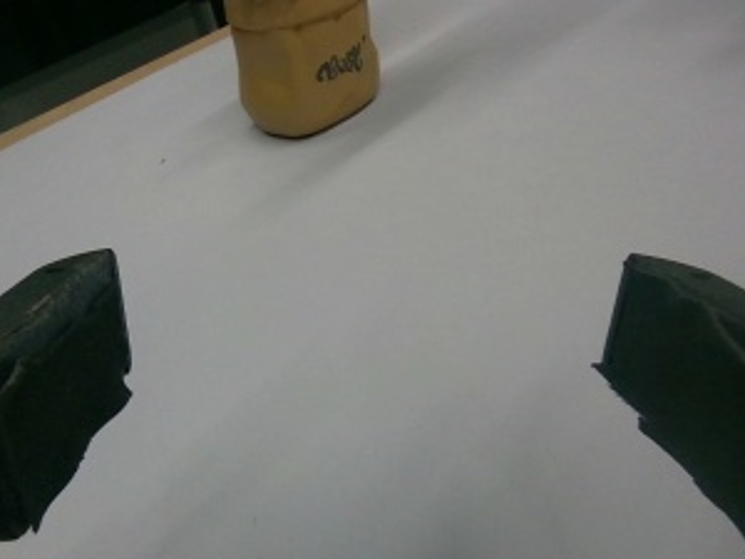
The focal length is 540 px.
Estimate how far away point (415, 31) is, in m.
0.403
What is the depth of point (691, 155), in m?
0.233
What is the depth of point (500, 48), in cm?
35.1
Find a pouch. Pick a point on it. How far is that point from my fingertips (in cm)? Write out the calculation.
Where the fingertips would meet: at (375, 307), depth ≈ 11.2 cm
Pouch: at (304, 65), depth ≈ 28.2 cm
Ahead = object depth - fingertip depth = 28.2 - 11.2 = 17.0 cm
Right of the fingertips ≈ -2.2 cm
Down from the fingertips ≈ -12.4 cm
Total distance = √(ahead² + right² + down²) = √(17.0² + (-2.2)² + (-12.4)²) = 21.2 cm
